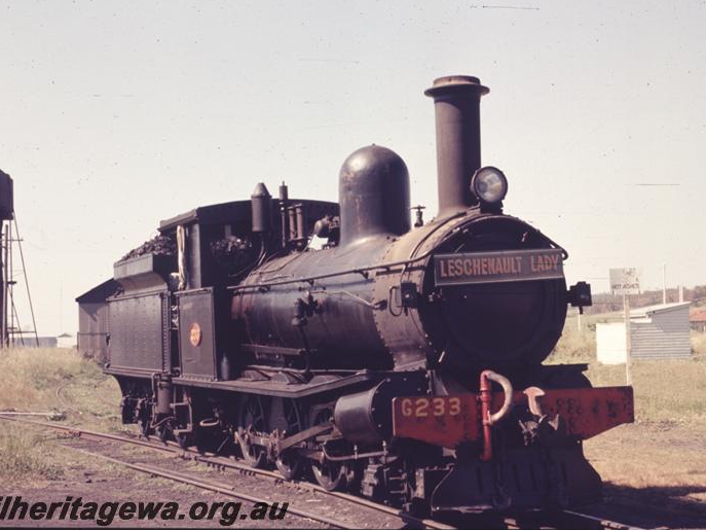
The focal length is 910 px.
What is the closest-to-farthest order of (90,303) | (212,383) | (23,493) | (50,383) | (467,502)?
(467,502) < (23,493) < (212,383) < (50,383) < (90,303)

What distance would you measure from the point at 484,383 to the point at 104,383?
23266 millimetres

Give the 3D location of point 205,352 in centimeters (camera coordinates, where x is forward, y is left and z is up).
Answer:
(1251, 202, -119)

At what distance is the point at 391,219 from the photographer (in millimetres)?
10128

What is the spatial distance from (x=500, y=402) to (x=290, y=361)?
3.67 meters

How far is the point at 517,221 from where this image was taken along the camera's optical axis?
8955 mm

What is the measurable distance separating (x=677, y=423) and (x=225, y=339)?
319 inches

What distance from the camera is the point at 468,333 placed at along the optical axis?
8.59 metres

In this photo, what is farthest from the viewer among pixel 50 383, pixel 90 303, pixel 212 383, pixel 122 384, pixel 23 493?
pixel 90 303

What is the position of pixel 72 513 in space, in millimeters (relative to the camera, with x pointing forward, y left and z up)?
(8687, 2657, -2346)

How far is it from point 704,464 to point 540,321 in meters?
4.22

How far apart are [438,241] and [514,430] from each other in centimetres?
187

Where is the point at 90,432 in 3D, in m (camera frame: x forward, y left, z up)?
(16.09, 4.60, -2.94)

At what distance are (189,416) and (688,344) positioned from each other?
26.1 m

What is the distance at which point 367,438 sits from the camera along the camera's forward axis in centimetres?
841

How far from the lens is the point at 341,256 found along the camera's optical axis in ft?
33.6

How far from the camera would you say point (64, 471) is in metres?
12.0

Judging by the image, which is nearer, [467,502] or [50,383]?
[467,502]

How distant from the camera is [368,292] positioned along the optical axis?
9180 mm

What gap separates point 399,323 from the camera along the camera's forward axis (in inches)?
342

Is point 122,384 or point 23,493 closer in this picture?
point 23,493

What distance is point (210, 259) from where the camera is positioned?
1301 centimetres

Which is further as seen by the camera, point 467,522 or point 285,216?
point 285,216
